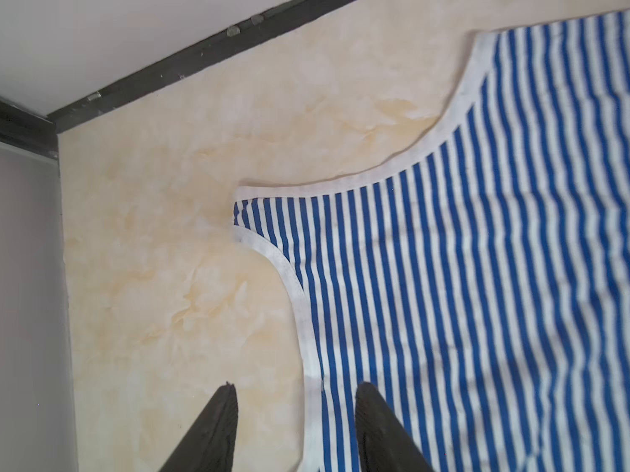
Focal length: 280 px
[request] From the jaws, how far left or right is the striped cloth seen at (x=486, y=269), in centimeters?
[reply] 13.0 centimeters to the right.
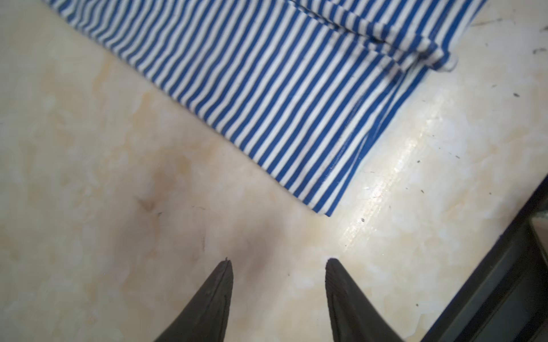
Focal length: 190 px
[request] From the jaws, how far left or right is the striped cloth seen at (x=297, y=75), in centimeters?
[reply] 1.9 centimeters to the right.
